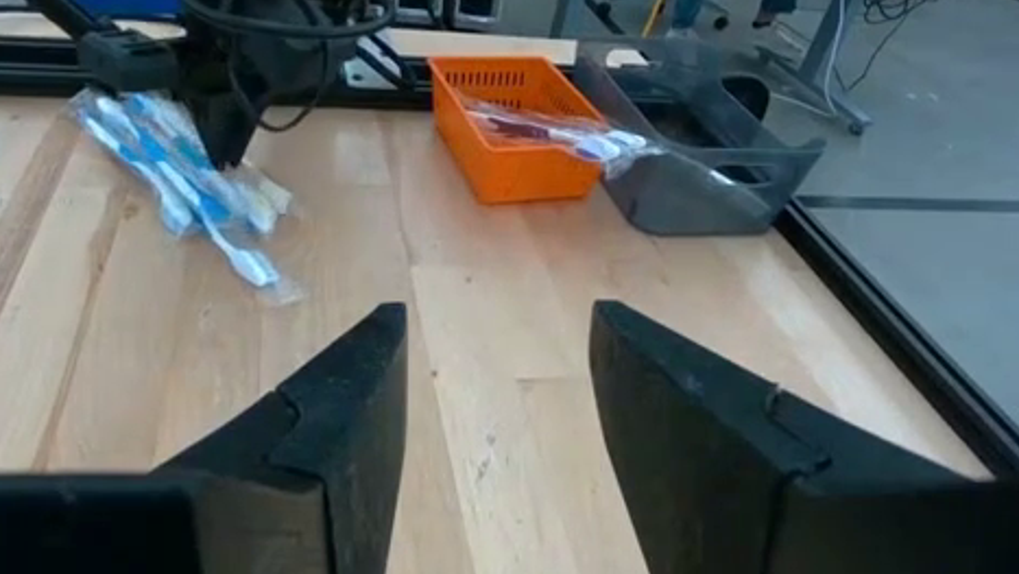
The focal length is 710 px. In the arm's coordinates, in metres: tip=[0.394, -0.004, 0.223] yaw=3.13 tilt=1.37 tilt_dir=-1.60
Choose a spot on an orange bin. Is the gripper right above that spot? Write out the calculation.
Orange bin: at (516, 171)
Going straight down, the gripper lands: below the image
Gap right in the image ~ 0.069 m
Gap up in the image ~ 0.363 m
Image right, in the arm's axes = (cos(yaw), sin(yaw)) = (cos(3.13), sin(3.13)) = (-1.000, 0.012)
Image up, in the arm's axes = (-sin(yaw), cos(yaw)) = (-0.012, -1.000)
Move = gap right * image right + gap up * image up = 0.069 * (-1.000, 0.012) + 0.363 * (-0.012, -1.000) = (-0.073, -0.362) m
Goal = tip + move = (0.394, -0.004) + (-0.073, -0.362) = (0.321, -0.366) m
Length of the move = sqrt((-0.073)**2 + (-0.362)**2) = 0.369 m
Lined up (within 0.02 m)? 0.369 >= 0.02, so no
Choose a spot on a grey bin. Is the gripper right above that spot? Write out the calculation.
Grey bin: at (710, 190)
Going straight down, the gripper lands: below the image
Gap right in the image ~ 0.209 m
Gap up in the image ~ 0.354 m
Image right, in the arm's axes = (cos(yaw), sin(yaw)) = (cos(3.13), sin(3.13)) = (-1.000, 0.012)
Image up, in the arm's axes = (-sin(yaw), cos(yaw)) = (-0.012, -1.000)
Move = gap right * image right + gap up * image up = 0.209 * (-1.000, 0.012) + 0.354 * (-0.012, -1.000) = (-0.213, -0.351) m
Goal = tip + move = (0.394, -0.004) + (-0.213, -0.351) = (0.181, -0.355) m
Length of the move = sqrt((-0.213)**2 + (-0.351)**2) = 0.411 m
Lined up (within 0.02 m)? 0.411 >= 0.02, so no
